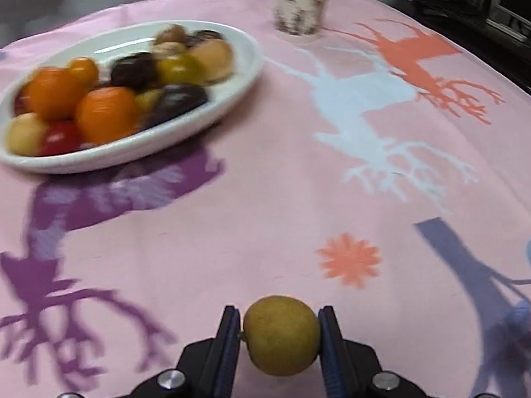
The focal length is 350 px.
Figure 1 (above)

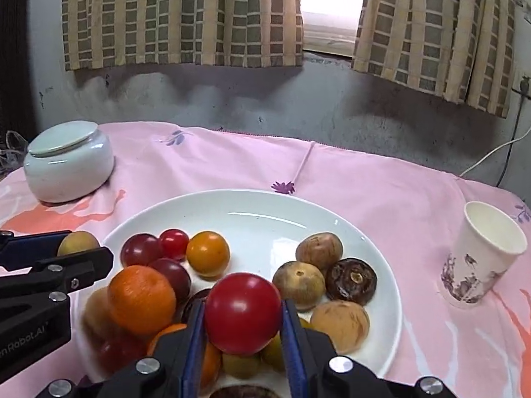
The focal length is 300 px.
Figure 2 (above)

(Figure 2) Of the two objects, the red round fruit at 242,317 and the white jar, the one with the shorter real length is the red round fruit.
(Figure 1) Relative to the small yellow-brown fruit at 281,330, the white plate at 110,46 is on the left in the image.
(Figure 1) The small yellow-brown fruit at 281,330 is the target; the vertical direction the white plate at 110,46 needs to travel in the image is down.
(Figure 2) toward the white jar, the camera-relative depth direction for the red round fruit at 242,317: farther
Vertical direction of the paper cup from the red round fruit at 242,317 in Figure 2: up
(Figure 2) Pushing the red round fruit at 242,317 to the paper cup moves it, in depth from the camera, farther
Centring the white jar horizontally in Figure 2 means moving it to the right.
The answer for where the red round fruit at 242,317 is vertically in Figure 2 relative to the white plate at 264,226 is down.
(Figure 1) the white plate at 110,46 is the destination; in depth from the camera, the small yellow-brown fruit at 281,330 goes farther
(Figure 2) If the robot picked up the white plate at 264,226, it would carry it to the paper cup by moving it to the right in the frame.
